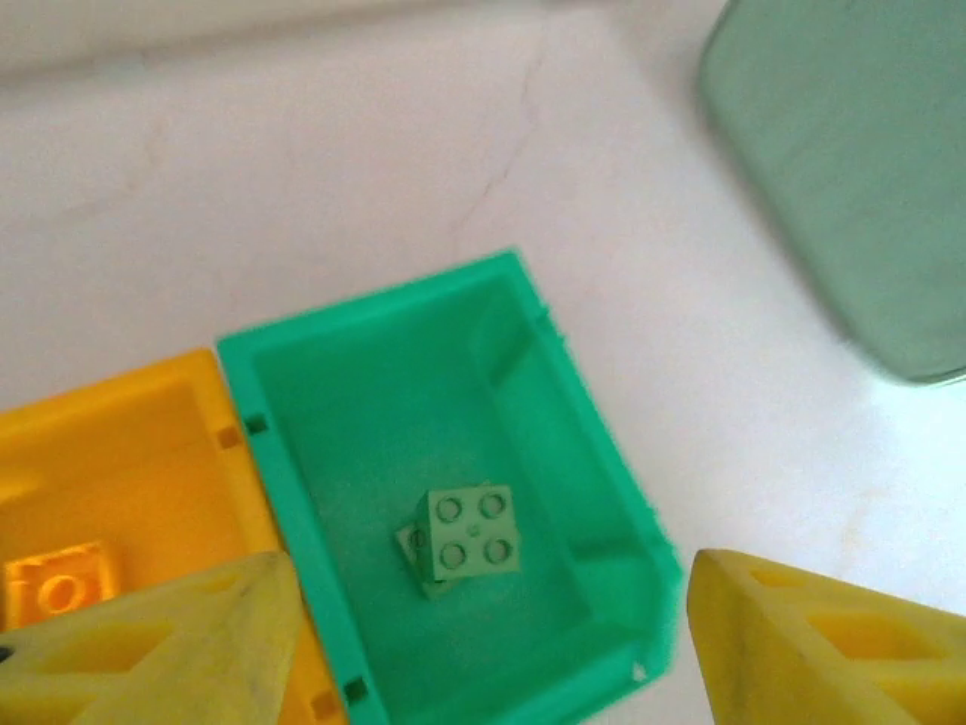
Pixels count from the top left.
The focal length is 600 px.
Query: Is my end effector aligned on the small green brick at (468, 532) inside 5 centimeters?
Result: No.
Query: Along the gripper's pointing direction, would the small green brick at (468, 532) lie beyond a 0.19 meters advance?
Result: No.
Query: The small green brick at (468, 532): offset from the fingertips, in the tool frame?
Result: Left by 0.8 centimeters / down by 8.0 centimeters / forward by 10.1 centimeters.
